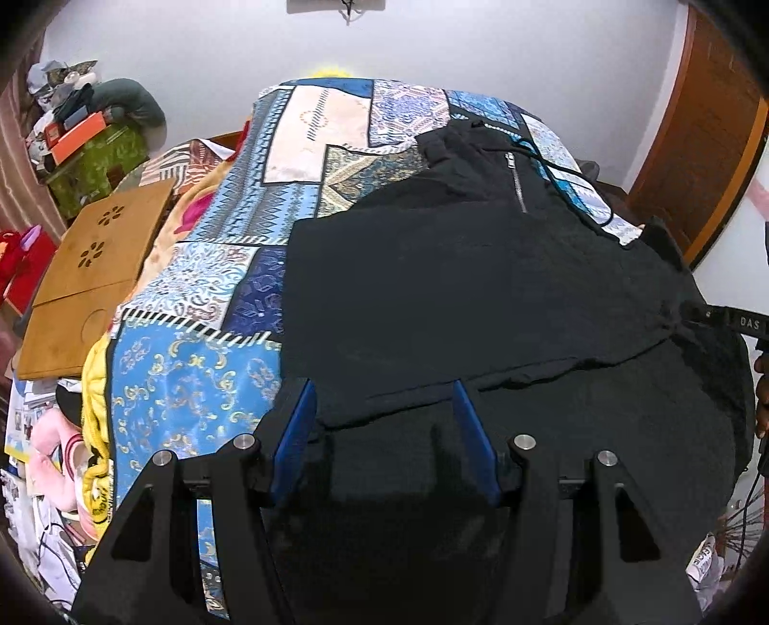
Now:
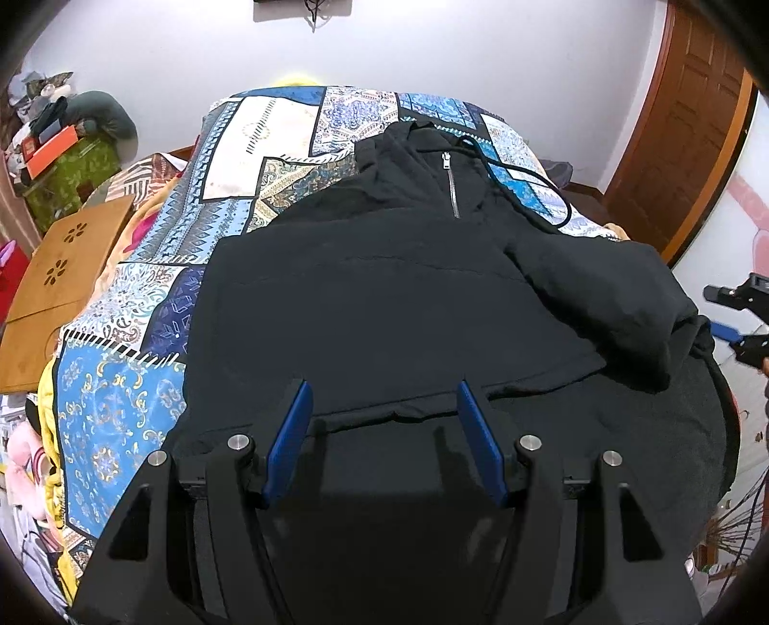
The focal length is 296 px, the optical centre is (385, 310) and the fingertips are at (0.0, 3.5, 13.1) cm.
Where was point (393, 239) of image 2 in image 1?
[479, 228]
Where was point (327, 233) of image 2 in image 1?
[418, 220]
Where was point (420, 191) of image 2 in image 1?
[492, 187]
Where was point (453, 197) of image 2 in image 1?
[519, 194]
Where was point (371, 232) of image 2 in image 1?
[459, 222]
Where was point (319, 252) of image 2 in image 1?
[414, 237]
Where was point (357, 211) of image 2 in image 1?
[442, 202]
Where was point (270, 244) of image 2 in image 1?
[362, 227]
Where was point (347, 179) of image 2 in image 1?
[425, 171]
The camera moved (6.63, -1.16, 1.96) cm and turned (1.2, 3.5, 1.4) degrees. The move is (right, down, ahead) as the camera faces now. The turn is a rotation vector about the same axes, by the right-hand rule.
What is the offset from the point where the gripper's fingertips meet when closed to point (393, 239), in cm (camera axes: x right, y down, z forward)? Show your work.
Same point in image 1: (479, 228)
Lens distortion: too large to triangulate
Estimated depth ≈ 26.3 cm
Right of the camera ≈ 0.7 cm
Down from the camera ≈ -6.5 cm
From the fingertips = (right, down, depth) - fingertips = (0.7, -6.5, 26.3) - (0.0, 3.5, 13.1) = (0.7, -10.0, 13.2) cm
Is that point where the fingertips would close? no
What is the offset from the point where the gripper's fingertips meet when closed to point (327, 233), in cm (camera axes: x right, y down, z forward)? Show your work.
Same point in image 1: (418, 220)
Lens distortion: small
Without the rotation = (418, 220) rotated by (-1.2, -3.5, -1.4) degrees = (398, 227)
Parallax in x = 398 - 327 = 71 px
Pixels from centre = 398 - 385 = 13 px
Depth = (focal length · move right - pixels from centre · move ahead) / parallax = (296 · 6.63 - 13 · 1.96) / 71 = (1962.48 - 25.48) / 71 = 1937 / 71 = 27.3 cm
Right of the camera ≈ -5.6 cm
Down from the camera ≈ -7.3 cm
From the fingertips = (right, down, depth) - fingertips = (-5.6, -7.3, 27.3) - (0.0, 3.5, 13.1) = (-5.6, -10.8, 14.2) cm
Is that point where the fingertips would close? no
